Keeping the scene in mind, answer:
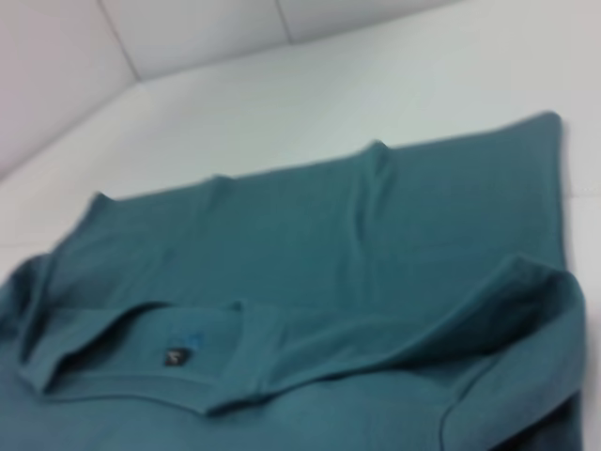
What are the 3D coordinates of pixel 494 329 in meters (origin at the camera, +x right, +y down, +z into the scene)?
(0.102, 0.055, 0.311)

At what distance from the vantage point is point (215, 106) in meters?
0.909

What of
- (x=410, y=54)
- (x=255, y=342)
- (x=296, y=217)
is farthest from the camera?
(x=410, y=54)

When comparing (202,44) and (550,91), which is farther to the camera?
(202,44)

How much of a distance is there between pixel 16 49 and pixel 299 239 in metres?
0.811

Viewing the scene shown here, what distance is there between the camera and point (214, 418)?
0.335 meters

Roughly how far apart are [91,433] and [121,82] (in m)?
1.000

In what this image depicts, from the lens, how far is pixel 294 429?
0.305 meters

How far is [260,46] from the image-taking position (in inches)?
42.85

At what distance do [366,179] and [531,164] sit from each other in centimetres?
14.3

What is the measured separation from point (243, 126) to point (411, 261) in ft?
1.460

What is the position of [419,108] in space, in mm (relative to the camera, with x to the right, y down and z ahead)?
(124, -131, 625)

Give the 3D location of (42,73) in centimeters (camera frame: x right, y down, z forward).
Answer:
(-48.7, -28.5, 106.4)

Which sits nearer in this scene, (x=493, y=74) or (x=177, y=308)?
(x=177, y=308)

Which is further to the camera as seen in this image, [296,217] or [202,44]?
[202,44]

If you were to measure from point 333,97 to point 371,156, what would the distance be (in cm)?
22.1

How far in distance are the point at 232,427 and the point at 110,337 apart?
166 millimetres

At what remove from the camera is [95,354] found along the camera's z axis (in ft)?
1.423

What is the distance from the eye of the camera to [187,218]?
0.593 metres

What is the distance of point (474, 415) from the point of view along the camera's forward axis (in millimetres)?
268

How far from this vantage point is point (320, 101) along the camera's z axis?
75.8 cm

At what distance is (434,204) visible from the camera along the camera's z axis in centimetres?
45.1

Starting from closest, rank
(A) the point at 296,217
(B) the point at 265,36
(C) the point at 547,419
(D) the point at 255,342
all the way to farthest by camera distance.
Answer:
(C) the point at 547,419
(D) the point at 255,342
(A) the point at 296,217
(B) the point at 265,36
